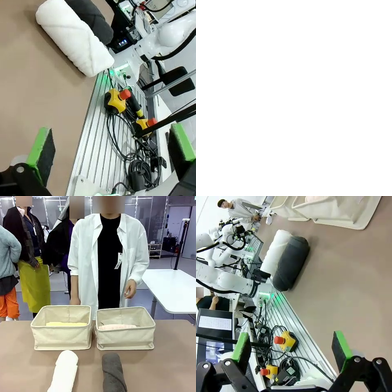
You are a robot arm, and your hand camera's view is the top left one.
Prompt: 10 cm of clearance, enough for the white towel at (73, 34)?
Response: Yes.

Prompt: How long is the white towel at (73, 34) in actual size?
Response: I make the white towel at (73, 34) about 20.9 cm.

